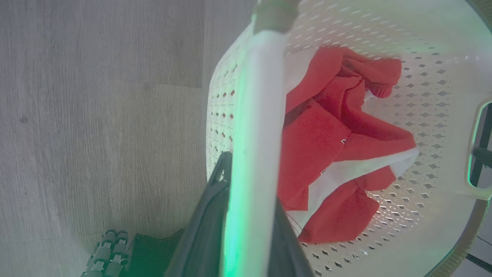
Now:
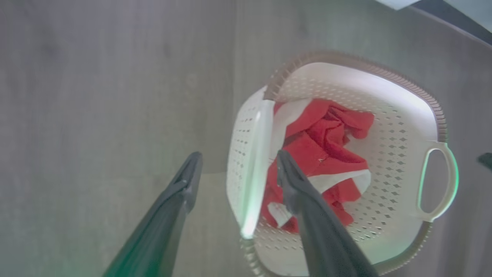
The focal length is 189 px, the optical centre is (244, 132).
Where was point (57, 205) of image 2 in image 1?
[68, 95]
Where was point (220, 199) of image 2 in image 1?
[191, 104]
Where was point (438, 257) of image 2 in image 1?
hidden
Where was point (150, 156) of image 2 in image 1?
[138, 65]
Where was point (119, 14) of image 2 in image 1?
out of view
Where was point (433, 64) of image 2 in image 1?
hidden
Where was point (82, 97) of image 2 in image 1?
[86, 15]
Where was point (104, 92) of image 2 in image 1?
[102, 13]
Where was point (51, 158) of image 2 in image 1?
[63, 59]
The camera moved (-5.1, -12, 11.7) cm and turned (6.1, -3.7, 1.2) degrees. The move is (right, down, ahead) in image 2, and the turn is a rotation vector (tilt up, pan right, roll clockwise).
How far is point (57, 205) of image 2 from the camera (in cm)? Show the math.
In image 1: (68, 95)
Lens distortion: too large to triangulate
Estimated depth ≈ 23.6 cm
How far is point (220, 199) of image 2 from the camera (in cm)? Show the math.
In image 1: (191, 104)
Lens distortion: small
Corrected for the turn = (191, 104) rotated by (-6.1, 3.7, -1.2) degrees = (204, 126)
Disparity in y = 126 - 199 = -73 px
Pixels from centre = 126 - 132 = -6 px
Depth = (focal length · move down - pixels from centre · move ahead) / disparity = (189 · (-12) - (-6) · 11.7) / (-73) = (-2268 - (-70.2)) / (-73) = -2197.8 / (-73) = 30.1 cm
